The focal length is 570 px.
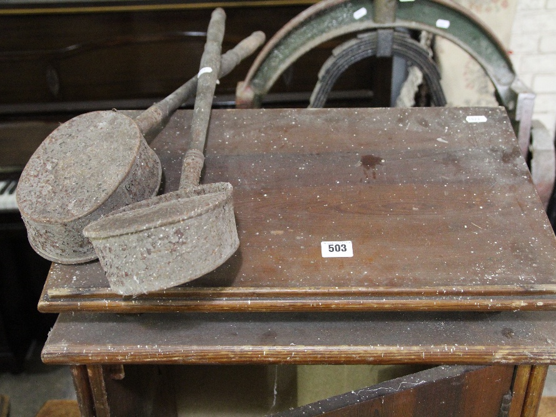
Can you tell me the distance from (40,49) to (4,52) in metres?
0.12

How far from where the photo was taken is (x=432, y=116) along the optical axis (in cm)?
123

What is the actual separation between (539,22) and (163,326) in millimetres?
1740

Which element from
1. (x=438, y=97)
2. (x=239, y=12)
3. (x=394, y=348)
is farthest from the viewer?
(x=239, y=12)

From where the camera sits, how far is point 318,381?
1.44 meters

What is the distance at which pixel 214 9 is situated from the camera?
1799mm

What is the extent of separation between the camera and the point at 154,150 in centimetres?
116

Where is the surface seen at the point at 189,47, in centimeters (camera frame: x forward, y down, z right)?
(188, -53, -29)

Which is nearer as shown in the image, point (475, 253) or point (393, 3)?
point (475, 253)

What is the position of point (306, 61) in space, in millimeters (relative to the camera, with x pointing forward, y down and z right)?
(1925, -496, 95)

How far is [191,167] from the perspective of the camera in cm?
102

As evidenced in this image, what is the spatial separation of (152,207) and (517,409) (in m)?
0.75

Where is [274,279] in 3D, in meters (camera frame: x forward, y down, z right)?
(0.94, 0.12, -0.01)

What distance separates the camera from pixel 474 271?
94cm

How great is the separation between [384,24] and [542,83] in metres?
1.03

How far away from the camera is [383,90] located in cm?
197

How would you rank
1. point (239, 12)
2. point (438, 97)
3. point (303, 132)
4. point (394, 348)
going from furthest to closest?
point (239, 12) → point (438, 97) → point (303, 132) → point (394, 348)

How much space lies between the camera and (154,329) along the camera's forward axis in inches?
39.6

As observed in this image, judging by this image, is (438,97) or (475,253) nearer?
(475,253)

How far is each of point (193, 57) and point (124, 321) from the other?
1.12 m

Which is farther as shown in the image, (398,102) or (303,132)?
(398,102)

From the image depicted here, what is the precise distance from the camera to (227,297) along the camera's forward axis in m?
0.93

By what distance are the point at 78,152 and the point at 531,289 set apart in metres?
0.79
